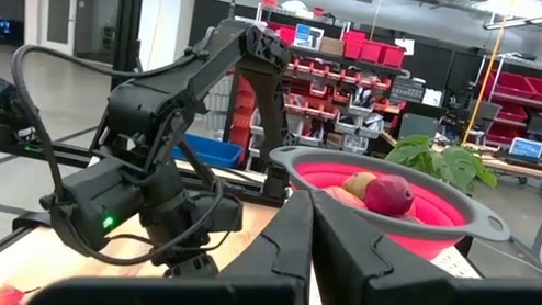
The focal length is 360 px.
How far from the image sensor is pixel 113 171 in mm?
323

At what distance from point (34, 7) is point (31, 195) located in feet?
13.06

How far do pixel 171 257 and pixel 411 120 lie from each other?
231.6 cm

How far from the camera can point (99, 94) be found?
15.337 feet

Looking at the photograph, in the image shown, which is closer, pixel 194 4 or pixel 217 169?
pixel 217 169

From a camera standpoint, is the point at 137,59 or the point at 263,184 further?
the point at 263,184

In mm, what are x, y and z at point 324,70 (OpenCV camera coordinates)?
(376, -579, 2486)

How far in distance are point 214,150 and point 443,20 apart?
13.226ft

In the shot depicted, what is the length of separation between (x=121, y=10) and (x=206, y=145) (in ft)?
6.80

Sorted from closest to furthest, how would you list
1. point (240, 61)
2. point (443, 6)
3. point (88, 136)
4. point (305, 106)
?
point (240, 61)
point (305, 106)
point (88, 136)
point (443, 6)

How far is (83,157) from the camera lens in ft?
2.63

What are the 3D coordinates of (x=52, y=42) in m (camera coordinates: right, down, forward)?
(-3.222, -1.624, 5.137)

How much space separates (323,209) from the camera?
0.09 meters

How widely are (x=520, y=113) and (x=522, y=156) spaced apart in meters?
2.76

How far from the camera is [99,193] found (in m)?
0.31

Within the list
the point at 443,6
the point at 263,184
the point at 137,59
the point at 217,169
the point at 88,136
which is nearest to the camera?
the point at 137,59

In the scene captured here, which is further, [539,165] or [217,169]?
[539,165]

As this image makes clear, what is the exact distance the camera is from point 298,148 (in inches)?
16.99

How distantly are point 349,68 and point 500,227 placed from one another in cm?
227.4

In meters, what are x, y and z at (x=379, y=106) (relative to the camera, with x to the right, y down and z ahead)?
(0.784, -0.331, 2.550)

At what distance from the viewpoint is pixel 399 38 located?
15.781 ft

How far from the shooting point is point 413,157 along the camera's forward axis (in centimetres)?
66.4

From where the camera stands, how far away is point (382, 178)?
1.208ft
